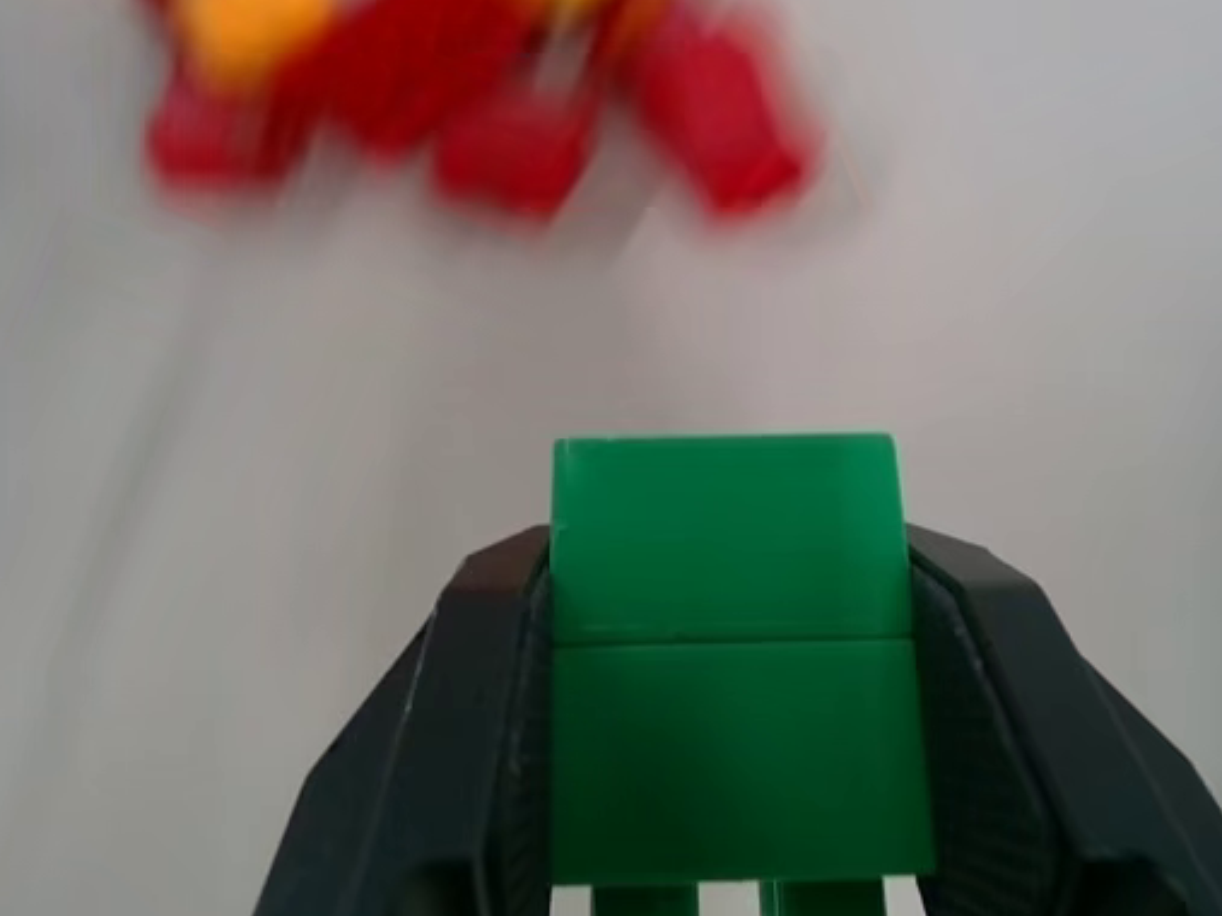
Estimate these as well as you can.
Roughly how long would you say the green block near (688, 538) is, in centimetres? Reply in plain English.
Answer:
The real-world length of the green block near (688, 538) comes to approximately 3.1 cm.
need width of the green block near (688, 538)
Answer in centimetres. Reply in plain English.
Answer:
Measured across, the green block near (688, 538) comes to 1.8 cm.
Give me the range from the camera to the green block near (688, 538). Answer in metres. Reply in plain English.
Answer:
The range from the camera to the green block near (688, 538) is 0.085 m.
